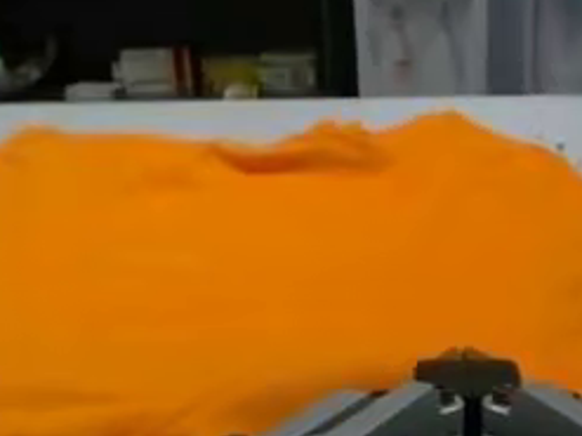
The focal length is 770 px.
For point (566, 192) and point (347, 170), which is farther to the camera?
point (347, 170)

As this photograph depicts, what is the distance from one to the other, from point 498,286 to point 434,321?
0.174ft

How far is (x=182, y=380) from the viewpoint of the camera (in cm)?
37.7

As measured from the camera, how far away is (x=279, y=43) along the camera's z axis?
7.007ft

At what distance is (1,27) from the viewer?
2289mm

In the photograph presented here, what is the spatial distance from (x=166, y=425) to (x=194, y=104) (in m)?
0.55

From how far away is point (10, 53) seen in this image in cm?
229.2

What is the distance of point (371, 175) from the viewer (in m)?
0.60

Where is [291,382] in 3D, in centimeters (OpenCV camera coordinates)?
(0.2, 7.3, 35.1)

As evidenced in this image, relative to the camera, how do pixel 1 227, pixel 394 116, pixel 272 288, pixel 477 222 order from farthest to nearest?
pixel 394 116 → pixel 1 227 → pixel 477 222 → pixel 272 288

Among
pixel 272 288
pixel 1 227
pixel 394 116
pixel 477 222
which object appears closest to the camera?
pixel 272 288

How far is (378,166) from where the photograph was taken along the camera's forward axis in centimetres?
61.1

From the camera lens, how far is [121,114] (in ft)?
2.69

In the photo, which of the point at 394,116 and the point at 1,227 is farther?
the point at 394,116

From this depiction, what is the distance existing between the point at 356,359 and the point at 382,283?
0.268ft

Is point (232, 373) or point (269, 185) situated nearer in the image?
point (232, 373)

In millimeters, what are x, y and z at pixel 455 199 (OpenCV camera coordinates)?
(120, -14, 546)

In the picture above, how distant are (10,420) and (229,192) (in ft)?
0.95

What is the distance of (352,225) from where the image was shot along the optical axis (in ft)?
1.73

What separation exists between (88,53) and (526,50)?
1.22m

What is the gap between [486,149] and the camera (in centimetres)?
62.2

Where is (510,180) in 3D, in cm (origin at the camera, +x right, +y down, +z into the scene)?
(16.6, -2.8, 56.5)

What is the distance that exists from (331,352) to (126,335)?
111 millimetres
